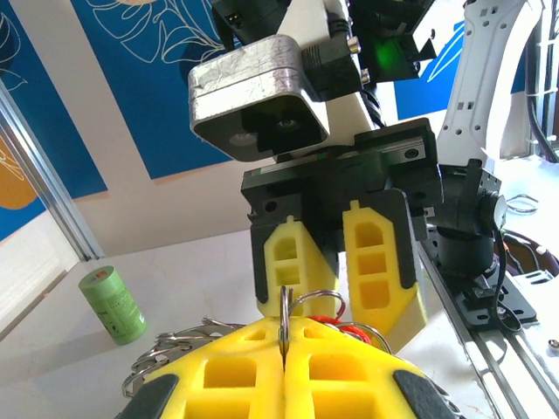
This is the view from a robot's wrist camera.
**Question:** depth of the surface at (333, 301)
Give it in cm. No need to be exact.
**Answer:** 15 centimeters.

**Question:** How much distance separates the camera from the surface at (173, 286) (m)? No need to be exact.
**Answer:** 0.59 meters.

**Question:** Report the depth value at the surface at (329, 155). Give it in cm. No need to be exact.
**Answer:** 16 centimeters.

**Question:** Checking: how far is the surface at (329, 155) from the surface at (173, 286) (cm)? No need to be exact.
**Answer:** 50 centimeters.

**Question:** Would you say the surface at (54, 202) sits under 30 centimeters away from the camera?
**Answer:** Nope.

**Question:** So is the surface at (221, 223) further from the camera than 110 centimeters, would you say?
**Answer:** Nope.

